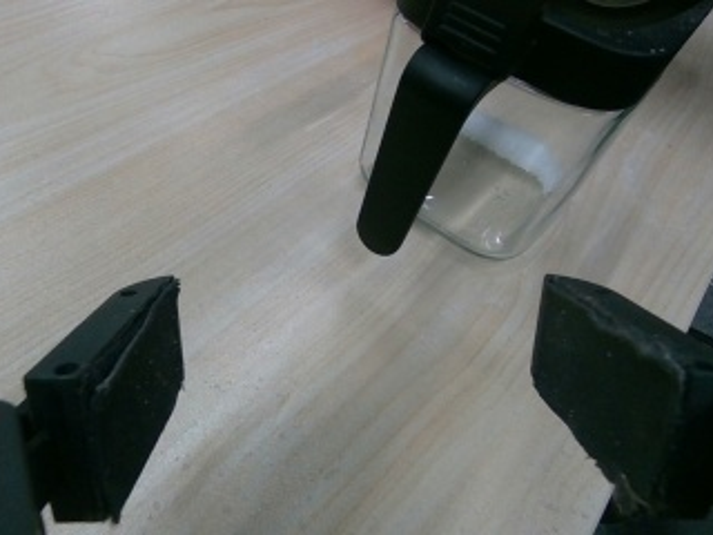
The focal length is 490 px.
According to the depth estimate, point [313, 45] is 24.8 centimetres from the camera.
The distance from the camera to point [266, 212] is 17.7 centimetres.
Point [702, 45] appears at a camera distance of 32.7 centimetres.
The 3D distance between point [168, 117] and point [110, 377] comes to 16.1 centimetres.
